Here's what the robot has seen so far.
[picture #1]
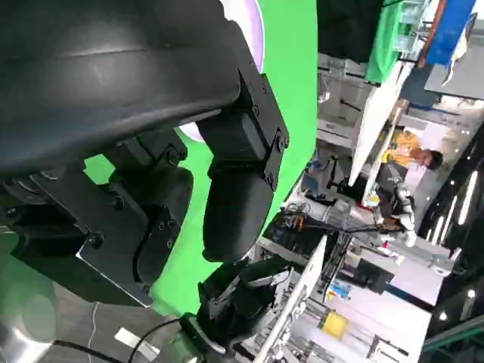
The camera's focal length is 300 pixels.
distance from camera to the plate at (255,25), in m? 0.4 m
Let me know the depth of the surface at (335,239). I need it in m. 3.0 m
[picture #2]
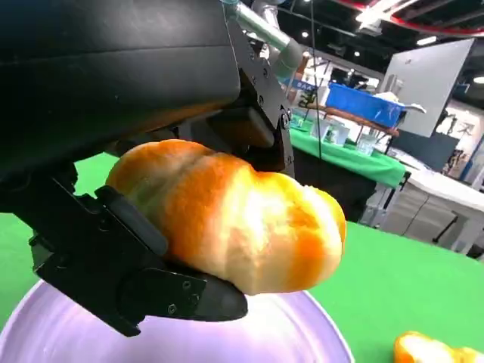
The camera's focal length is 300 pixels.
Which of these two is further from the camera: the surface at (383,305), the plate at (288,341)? The surface at (383,305)
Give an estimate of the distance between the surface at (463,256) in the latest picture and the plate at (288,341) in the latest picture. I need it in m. 0.5 m
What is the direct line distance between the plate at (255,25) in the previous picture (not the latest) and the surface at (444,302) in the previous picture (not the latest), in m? 3.9 m
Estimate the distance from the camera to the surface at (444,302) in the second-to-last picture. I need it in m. 3.2 m
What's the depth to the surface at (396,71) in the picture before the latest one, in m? 1.3 m
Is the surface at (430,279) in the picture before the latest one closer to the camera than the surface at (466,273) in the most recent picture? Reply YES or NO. NO
